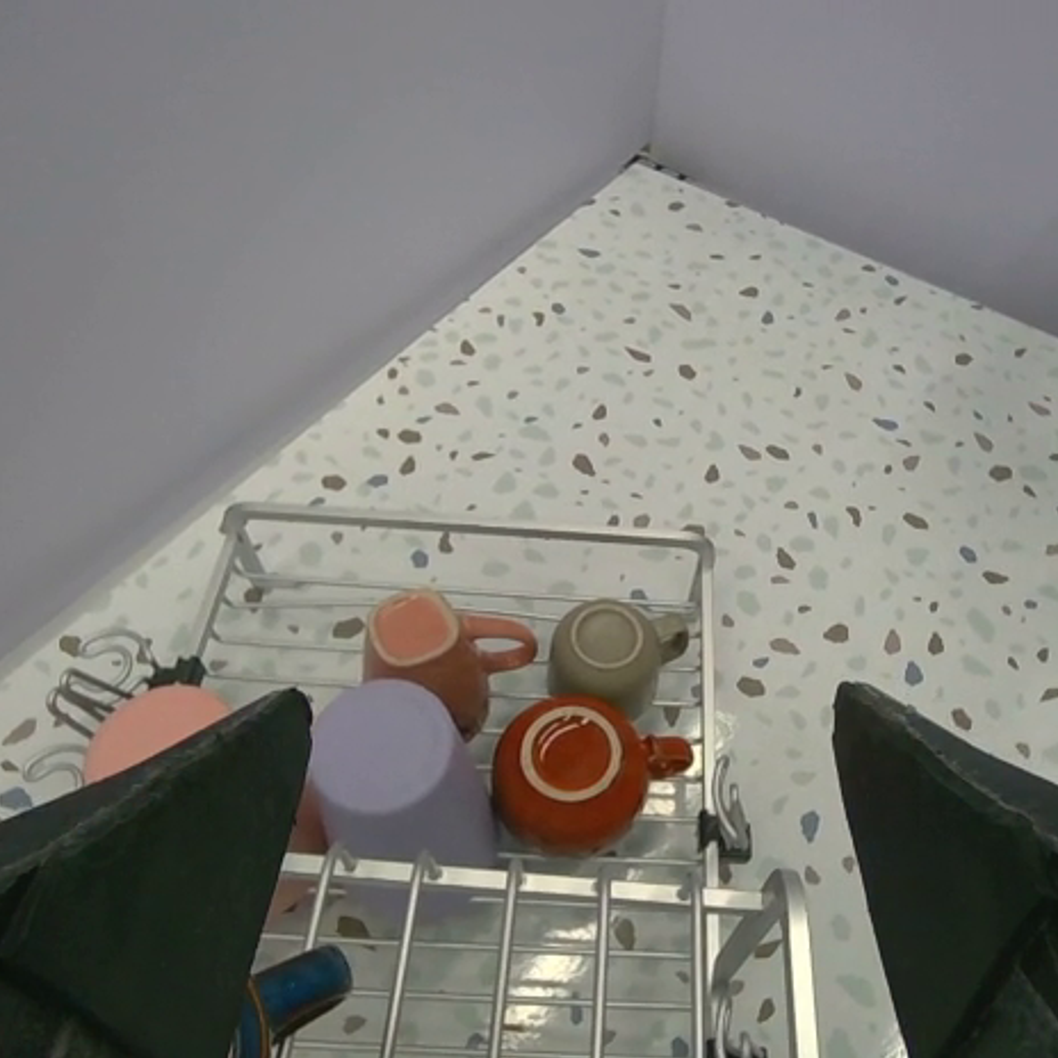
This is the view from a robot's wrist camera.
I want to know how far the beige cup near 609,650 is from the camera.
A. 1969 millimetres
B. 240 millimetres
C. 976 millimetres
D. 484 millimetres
D. 484 millimetres
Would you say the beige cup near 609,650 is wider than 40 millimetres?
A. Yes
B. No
A. Yes
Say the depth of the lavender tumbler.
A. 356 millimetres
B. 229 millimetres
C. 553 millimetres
A. 356 millimetres
